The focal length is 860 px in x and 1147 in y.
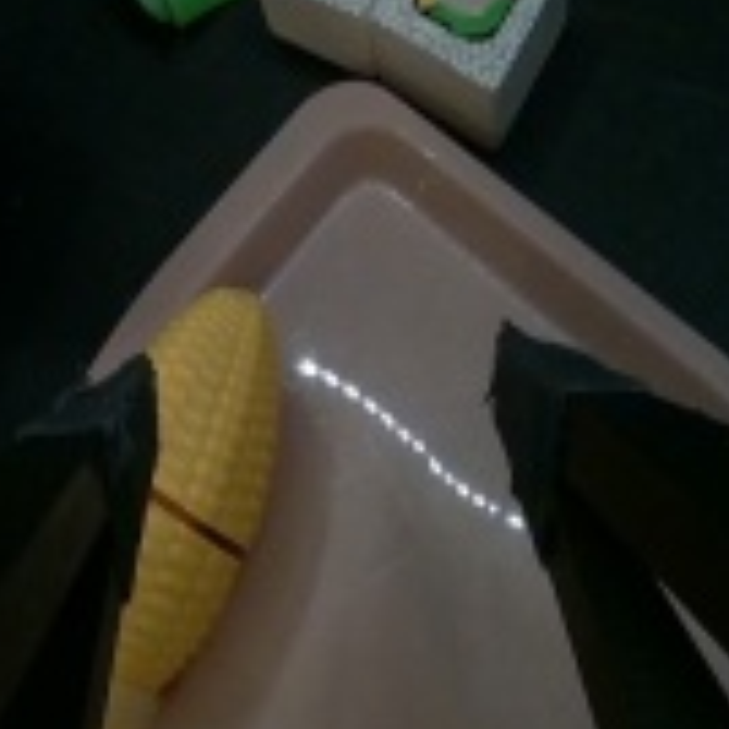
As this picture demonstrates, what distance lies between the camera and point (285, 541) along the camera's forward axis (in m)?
0.201

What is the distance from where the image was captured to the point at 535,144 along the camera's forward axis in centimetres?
22.0

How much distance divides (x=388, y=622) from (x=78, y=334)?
10.1 centimetres

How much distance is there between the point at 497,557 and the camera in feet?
0.631

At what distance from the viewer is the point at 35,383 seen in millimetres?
224

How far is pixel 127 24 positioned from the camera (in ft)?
0.846

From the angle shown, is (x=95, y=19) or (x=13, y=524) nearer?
(x=13, y=524)

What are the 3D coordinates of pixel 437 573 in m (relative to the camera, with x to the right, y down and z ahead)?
(0.016, 0.034, 0.193)

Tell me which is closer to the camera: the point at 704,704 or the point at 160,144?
the point at 704,704

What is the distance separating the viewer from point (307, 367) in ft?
0.699

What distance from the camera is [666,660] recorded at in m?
0.117

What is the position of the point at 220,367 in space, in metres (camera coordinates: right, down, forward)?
(-0.031, 0.000, 0.181)

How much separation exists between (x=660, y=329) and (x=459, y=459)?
4.9 centimetres

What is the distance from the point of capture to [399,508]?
7.83 inches

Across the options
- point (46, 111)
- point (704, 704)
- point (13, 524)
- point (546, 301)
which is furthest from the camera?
point (46, 111)

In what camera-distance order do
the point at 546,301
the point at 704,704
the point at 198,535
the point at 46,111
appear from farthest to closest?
the point at 46,111
the point at 546,301
the point at 198,535
the point at 704,704

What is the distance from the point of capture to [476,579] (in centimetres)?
19.2

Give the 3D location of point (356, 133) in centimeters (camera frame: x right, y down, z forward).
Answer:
(-0.2, -4.5, 22.2)

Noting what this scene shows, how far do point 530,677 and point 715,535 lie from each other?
0.335 ft

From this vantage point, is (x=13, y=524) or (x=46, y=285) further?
(x=46, y=285)

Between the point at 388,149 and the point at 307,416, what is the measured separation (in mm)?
57

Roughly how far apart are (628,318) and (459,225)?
0.045m

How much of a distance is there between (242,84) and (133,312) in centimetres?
6.3
